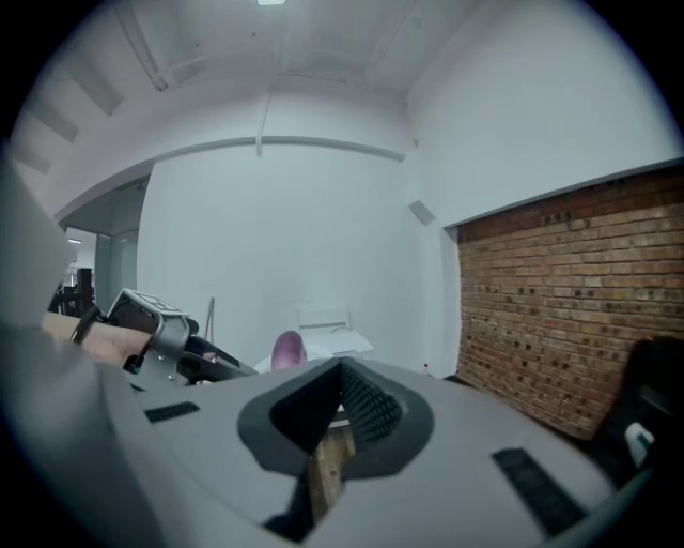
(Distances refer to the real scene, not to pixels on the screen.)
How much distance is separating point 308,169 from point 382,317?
123.8 cm

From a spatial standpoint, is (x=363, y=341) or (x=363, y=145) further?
(x=363, y=145)

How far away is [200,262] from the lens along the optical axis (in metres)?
0.861

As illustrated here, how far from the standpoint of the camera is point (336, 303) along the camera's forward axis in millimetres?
1089

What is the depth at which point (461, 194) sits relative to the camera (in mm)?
954

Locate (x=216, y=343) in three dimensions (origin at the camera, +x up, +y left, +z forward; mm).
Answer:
(-457, 858, 872)

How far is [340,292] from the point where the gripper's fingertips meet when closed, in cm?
99.5

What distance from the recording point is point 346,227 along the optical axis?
1.124 m

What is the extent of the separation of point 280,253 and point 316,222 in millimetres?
324

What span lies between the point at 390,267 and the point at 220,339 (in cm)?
132.1

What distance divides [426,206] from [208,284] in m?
1.691

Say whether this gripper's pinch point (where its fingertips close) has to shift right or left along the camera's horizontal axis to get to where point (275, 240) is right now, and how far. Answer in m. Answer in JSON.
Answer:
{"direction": "left", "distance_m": 0.443}

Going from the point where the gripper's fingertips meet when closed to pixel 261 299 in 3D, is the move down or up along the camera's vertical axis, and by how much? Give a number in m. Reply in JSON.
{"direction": "down", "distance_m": 0.101}

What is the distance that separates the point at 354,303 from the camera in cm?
112.2

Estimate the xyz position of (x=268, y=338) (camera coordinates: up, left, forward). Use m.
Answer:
(-0.419, 0.495, 0.967)

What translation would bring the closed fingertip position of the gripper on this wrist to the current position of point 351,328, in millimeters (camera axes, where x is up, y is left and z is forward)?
(-319, -57, 994)

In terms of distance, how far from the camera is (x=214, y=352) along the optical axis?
13.6 cm

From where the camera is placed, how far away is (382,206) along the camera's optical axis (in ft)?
3.950

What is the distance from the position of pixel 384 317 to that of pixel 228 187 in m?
1.482

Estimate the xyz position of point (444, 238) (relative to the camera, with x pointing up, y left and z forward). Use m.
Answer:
(0.303, -0.817, 1.179)

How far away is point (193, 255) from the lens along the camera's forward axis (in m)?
0.849

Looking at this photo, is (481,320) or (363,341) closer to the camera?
(363,341)

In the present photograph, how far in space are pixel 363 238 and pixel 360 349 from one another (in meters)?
0.755

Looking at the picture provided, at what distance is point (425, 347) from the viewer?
1.284 m

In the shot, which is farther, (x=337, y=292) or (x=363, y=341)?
(x=337, y=292)
